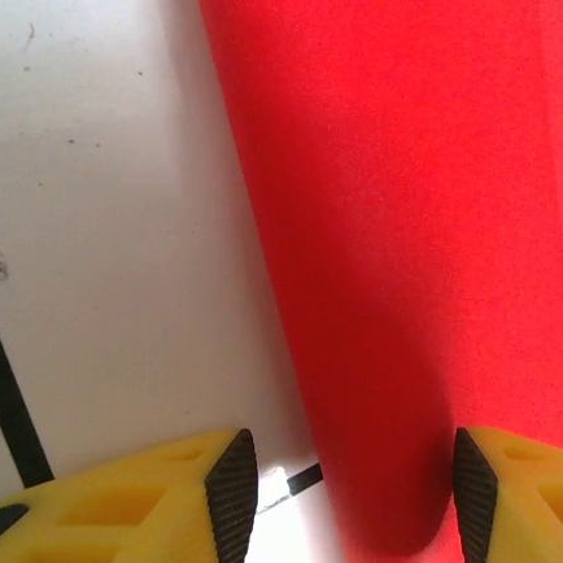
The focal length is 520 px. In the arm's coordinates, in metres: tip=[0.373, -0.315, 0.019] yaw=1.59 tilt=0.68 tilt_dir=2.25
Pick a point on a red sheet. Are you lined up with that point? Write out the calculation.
Red sheet: pixel (404, 113)
Where the gripper would land if lowered straight down: (340, 440)
Error right in the picture ≈ 0.012 m
Error up in the picture ≈ 0.063 m
Picture right, in the arm's axes = (cos(yaw), sin(yaw)) = (cos(1.59), sin(1.59)) = (-0.019, 1.000)
Picture up, in the arm's axes = (-sin(yaw), cos(yaw)) = (-1.000, -0.019)
Move = error right · picture right + error up · picture up = 0.012 · (-0.019, 1.000) + 0.063 · (-1.000, -0.019) = (-0.063, 0.011) m
New position = tip + move = (0.373, -0.315) + (-0.063, 0.011) = (0.310, -0.304) m
Length of the move = √((-0.063)² + 0.011²) = 0.064 m
Lined up (within 0.02 m)? 0.064 ≥ 0.02, so no
